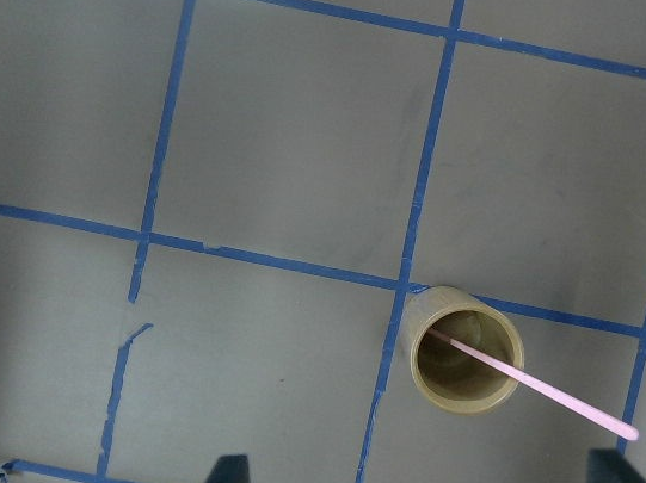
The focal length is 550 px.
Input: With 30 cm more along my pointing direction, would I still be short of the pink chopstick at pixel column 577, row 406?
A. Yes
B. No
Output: B
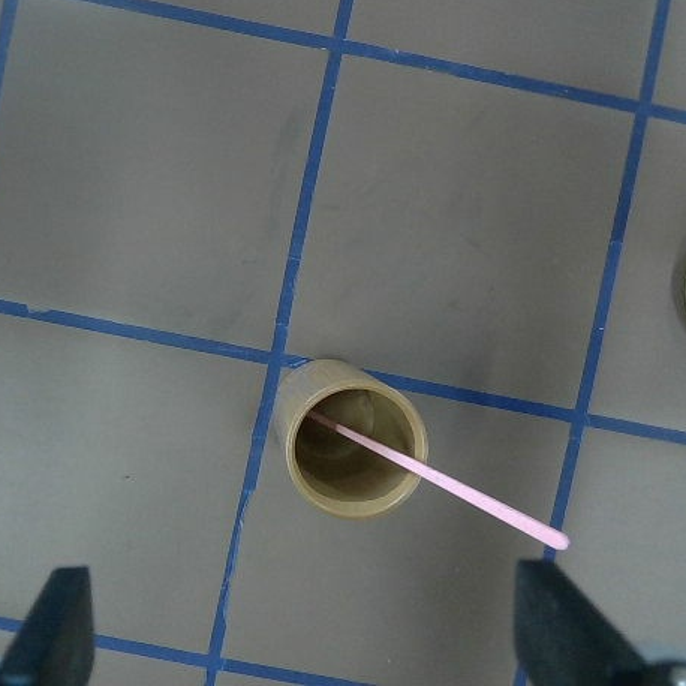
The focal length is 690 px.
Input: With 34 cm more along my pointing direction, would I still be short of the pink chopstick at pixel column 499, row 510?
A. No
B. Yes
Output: A
